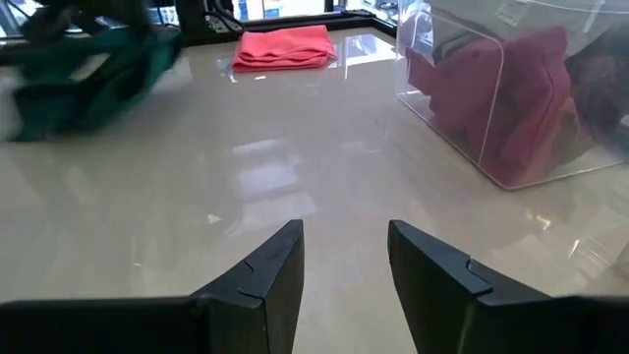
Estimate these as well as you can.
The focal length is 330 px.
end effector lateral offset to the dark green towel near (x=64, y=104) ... Left: 27.8 centimetres
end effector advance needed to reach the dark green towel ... 24.6 centimetres
